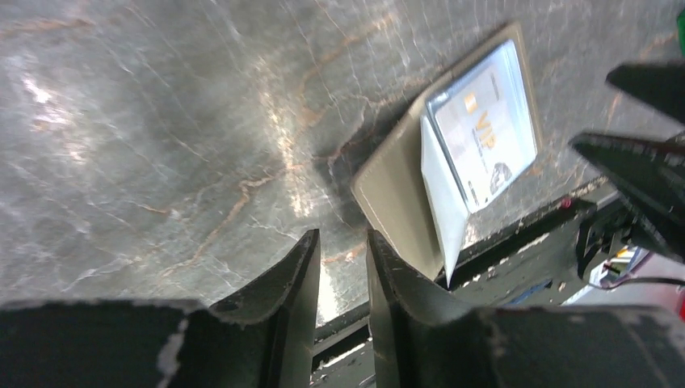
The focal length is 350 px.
* **the point at (413, 157)/the point at (577, 45) closer to camera:** The point at (413, 157).
* **shallower of the point at (375, 208) and the point at (92, 209):** The point at (92, 209).
* **the point at (272, 162) distance from lens:** 18 centimeters.
* **camera depth of the point at (219, 125):** 16 centimeters.
* **camera depth of the point at (302, 60):** 17 centimeters.
